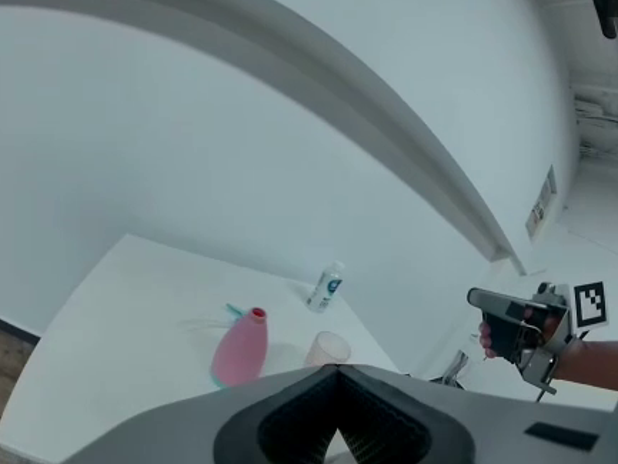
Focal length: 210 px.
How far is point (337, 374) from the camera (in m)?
0.100
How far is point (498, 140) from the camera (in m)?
0.791
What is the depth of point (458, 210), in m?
1.090
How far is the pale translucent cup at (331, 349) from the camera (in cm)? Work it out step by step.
Real size ≈ 7.9 cm
Edge pixels: (310, 349), (350, 349)
Apparent size = 350 - 310 = 40 px
Depth = focal length · real size / apparent size = 210 · 7.9 / 40 = 41.5 cm
